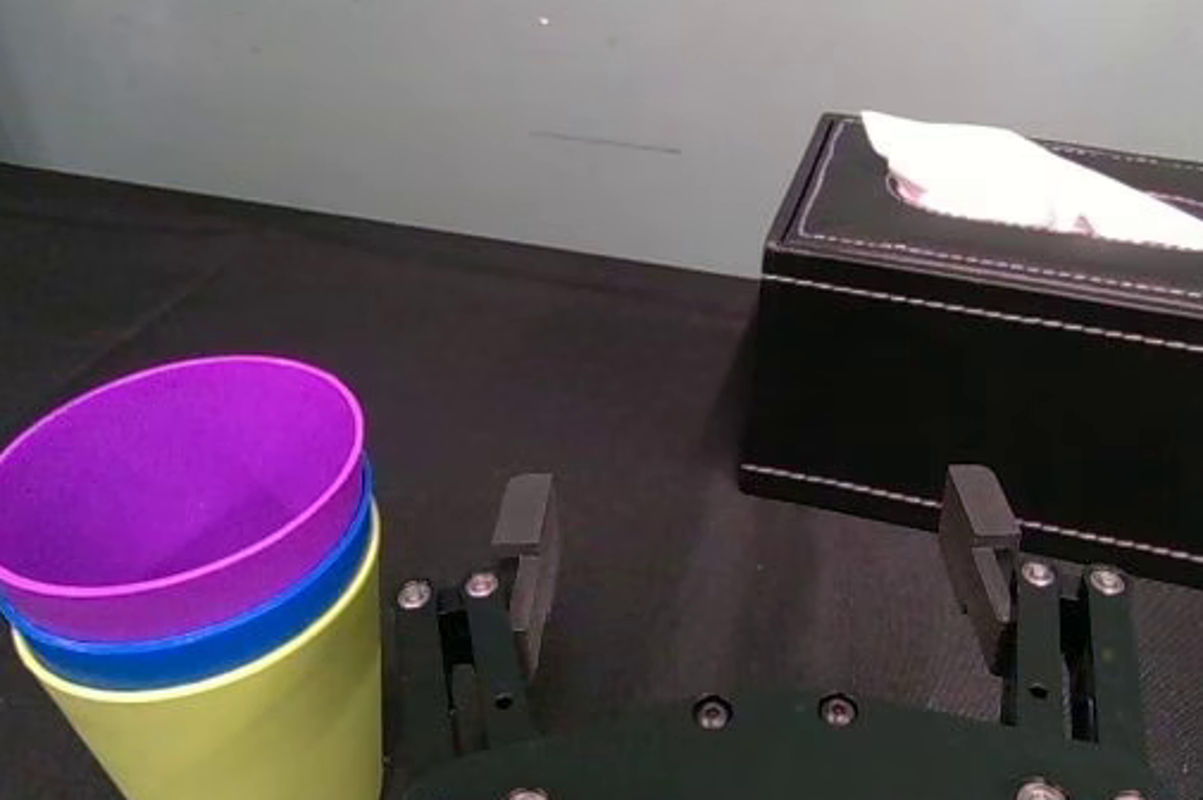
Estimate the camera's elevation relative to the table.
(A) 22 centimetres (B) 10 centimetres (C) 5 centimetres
(A) 22 centimetres

